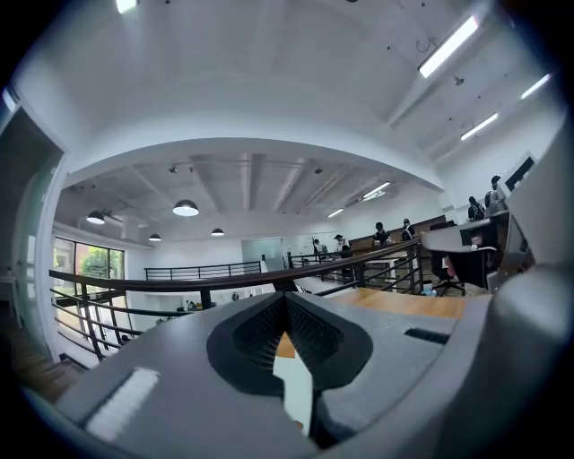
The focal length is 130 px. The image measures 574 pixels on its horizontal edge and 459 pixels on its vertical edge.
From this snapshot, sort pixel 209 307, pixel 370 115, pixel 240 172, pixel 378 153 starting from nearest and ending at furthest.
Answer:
pixel 209 307, pixel 378 153, pixel 370 115, pixel 240 172

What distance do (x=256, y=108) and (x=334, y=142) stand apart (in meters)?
0.97

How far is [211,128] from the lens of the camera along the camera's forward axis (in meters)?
1.00

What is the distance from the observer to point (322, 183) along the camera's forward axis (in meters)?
4.79

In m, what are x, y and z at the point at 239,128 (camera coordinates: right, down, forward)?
(-0.427, -0.926, 1.074)

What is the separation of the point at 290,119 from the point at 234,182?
136.75 inches

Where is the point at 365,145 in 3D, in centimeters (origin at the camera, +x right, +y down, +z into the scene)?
(113.3, -113.4, 155.4)

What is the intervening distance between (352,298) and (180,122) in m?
2.13

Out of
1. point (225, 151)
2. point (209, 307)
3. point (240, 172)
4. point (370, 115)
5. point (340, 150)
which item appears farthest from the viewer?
point (240, 172)

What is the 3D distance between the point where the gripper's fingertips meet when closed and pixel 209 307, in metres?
0.97

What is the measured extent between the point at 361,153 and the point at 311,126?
71.7cm

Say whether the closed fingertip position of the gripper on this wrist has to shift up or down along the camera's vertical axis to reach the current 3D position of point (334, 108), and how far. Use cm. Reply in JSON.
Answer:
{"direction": "up", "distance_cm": 186.9}

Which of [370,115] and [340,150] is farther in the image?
[370,115]

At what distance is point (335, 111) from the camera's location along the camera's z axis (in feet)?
5.26

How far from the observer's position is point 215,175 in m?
3.69

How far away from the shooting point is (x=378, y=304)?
595mm

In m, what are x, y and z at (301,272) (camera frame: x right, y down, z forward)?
(0.132, 0.347, 0.989)

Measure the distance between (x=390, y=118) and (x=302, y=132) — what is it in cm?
263.4

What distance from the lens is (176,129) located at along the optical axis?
2.985 feet

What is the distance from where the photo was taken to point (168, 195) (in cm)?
381.9

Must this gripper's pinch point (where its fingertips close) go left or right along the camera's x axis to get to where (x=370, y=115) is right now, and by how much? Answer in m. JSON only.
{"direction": "right", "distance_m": 1.738}

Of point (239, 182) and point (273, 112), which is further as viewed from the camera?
point (239, 182)

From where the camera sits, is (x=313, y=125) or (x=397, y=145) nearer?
(x=313, y=125)

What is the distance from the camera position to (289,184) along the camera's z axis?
4677 mm

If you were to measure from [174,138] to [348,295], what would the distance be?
1946 millimetres

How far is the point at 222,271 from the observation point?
6.00m

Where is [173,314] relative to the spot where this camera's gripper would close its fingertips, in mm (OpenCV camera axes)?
(-791, 569, 581)
